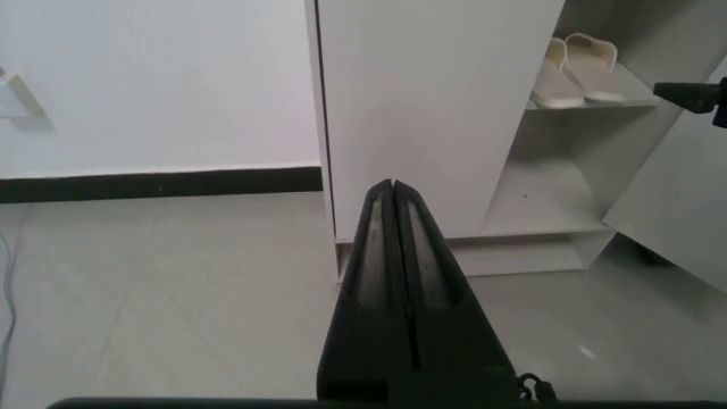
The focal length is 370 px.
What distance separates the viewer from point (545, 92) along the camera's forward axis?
0.460m

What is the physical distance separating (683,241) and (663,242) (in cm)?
2.2

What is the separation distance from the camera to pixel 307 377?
54.7 cm

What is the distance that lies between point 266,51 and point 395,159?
0.297 metres

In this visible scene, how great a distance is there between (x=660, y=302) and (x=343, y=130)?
642 millimetres

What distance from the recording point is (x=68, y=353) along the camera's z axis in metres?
0.568

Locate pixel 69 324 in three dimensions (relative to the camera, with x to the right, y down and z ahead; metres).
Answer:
(-0.476, 0.190, 0.596)

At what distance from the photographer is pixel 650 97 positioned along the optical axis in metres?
0.466

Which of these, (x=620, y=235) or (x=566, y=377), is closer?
(x=566, y=377)

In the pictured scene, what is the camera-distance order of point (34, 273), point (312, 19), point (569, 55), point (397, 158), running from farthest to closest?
point (34, 273)
point (569, 55)
point (397, 158)
point (312, 19)

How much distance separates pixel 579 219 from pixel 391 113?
37.5cm

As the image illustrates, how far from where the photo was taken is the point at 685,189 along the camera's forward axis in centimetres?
45.4

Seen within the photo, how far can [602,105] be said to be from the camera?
459 mm

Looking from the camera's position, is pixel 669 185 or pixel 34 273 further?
pixel 34 273

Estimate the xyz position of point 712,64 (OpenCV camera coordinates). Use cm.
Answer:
(37.9, -15.5, 39.3)

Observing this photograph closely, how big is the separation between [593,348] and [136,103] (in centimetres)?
85.1

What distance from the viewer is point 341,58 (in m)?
0.338

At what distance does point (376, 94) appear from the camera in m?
0.368

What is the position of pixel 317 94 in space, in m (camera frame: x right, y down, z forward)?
(-0.043, -0.111, 0.362)

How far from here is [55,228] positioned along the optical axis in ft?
2.314

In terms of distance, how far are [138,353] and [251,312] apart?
0.587ft

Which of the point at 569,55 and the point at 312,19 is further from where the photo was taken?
the point at 569,55

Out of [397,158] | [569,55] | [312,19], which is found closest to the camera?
[312,19]
